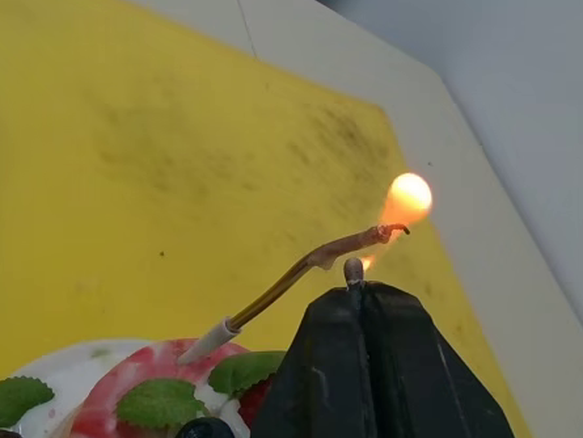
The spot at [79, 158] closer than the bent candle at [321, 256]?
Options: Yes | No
No
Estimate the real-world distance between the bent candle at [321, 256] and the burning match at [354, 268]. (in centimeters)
1.1 cm
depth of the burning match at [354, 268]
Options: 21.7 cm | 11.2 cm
11.2 cm
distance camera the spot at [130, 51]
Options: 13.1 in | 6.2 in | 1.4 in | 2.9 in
13.1 in
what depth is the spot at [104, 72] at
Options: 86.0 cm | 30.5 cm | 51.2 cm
30.5 cm
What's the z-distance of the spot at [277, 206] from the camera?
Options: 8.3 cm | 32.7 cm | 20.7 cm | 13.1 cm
32.7 cm
